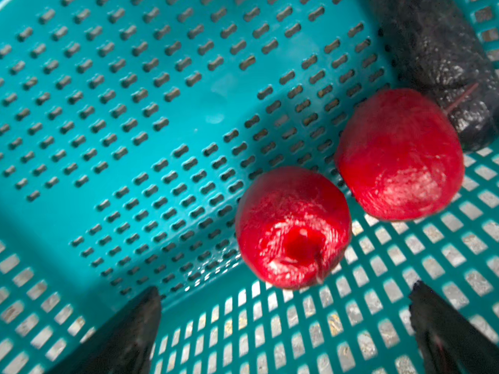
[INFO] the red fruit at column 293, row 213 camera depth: 0.117 meters
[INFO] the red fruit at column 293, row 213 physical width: 0.057 meters
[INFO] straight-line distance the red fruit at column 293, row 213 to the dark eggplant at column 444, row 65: 0.098 meters
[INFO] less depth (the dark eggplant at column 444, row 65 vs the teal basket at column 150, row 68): the dark eggplant
